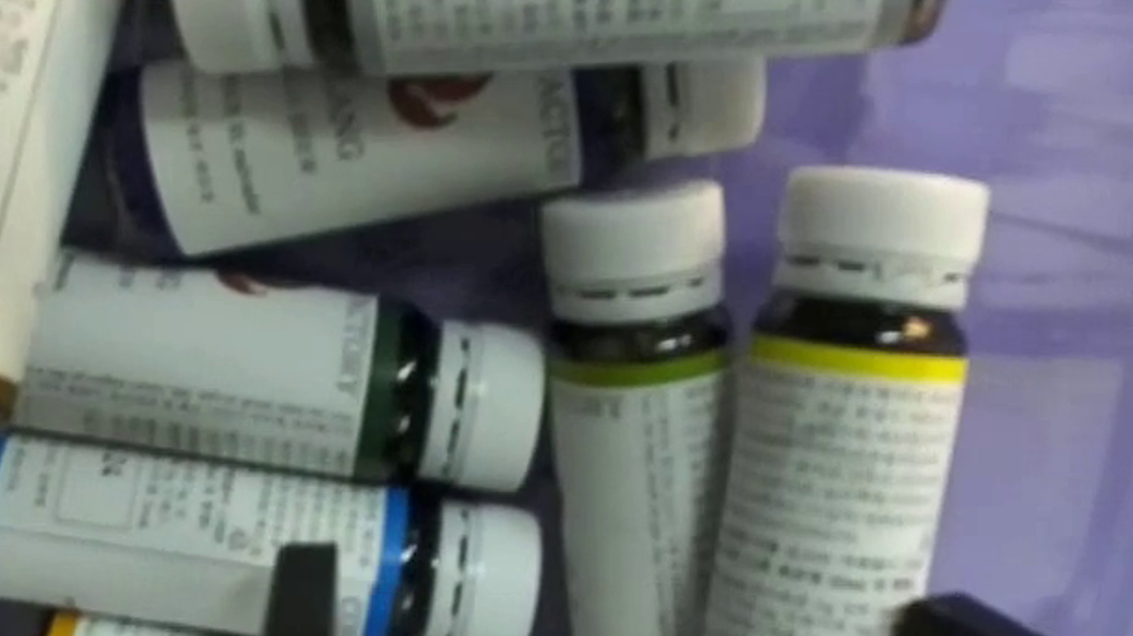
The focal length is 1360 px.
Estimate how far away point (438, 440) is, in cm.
16.7
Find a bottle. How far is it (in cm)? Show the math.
Location: (852, 372)
Edges: (725, 492), (935, 522)
Span in the image = √((935 − 725)² + (522 − 492)²) = 212 px
Physical span ≈ 2.4 cm
Depth = focal length × physical span ÷ span in the image = 1360 × 2.4 ÷ 212 = 15.4 cm
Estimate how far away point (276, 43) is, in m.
0.15
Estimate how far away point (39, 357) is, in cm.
16.4
